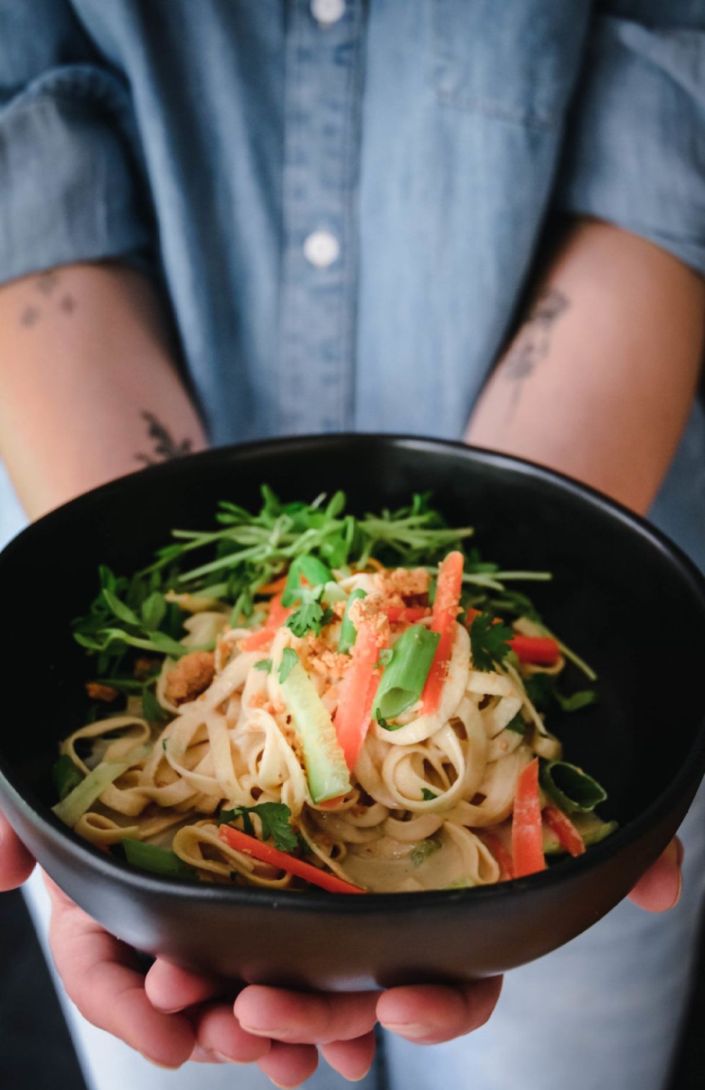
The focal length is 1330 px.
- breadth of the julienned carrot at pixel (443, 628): 0.7 cm
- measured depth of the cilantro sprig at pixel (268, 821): 36.7 cm
